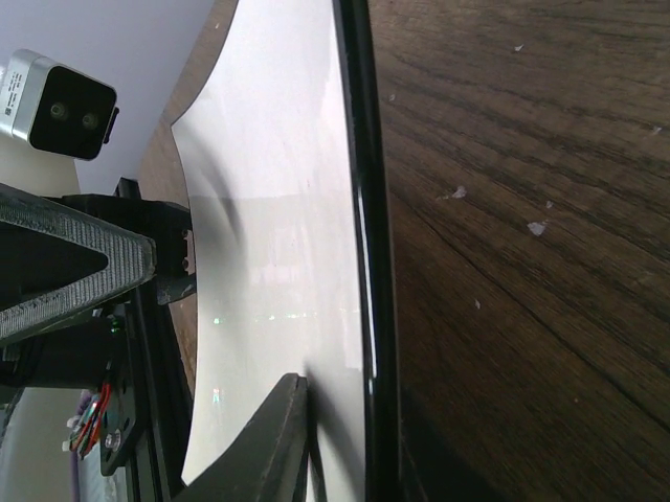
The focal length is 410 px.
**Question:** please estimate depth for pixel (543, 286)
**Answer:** roughly 122 mm

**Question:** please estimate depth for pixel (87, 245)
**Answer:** roughly 150 mm

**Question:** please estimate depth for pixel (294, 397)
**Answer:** roughly 77 mm

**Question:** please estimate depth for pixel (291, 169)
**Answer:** roughly 126 mm

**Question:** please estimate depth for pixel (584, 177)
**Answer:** roughly 121 mm

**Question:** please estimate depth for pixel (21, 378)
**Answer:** roughly 301 mm

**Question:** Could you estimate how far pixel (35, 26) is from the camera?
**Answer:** roughly 458 mm

